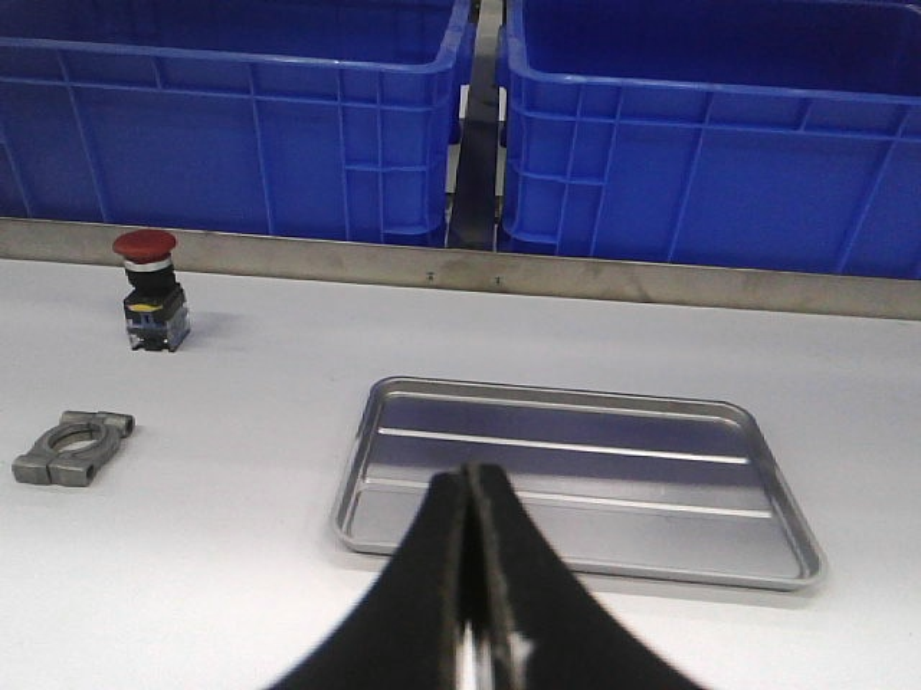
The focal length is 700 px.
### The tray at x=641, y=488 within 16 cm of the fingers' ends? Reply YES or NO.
NO

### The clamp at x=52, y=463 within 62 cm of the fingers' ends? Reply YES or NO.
YES

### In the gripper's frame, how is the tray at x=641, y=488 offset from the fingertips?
right 9.6 cm, down 14.1 cm, forward 22.4 cm

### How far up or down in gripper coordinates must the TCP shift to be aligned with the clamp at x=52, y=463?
down 11.7 cm

